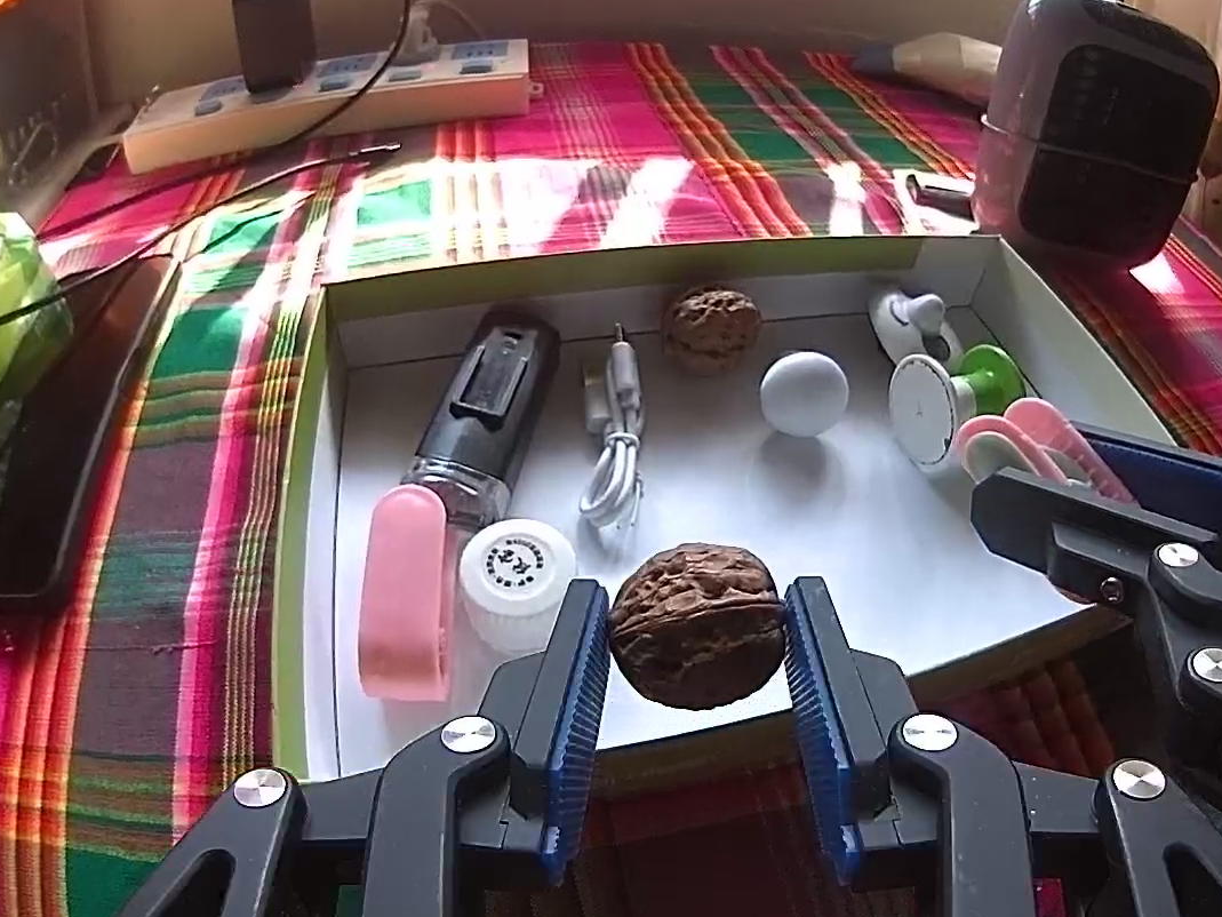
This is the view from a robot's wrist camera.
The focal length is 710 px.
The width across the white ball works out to 26mm.
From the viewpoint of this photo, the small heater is 254mm away.
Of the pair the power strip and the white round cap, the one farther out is the power strip.
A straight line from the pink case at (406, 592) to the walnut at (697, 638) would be 67mm long.
